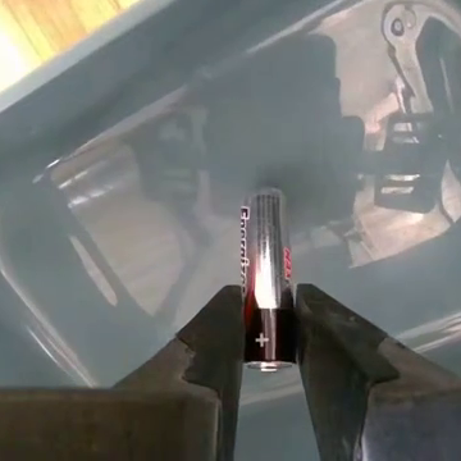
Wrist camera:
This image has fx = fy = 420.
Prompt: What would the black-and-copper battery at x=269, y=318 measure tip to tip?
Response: 4.5 cm.

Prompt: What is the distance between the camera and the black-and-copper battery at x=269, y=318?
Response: 9.4 cm.

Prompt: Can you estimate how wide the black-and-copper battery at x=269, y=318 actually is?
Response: 1.1 cm.

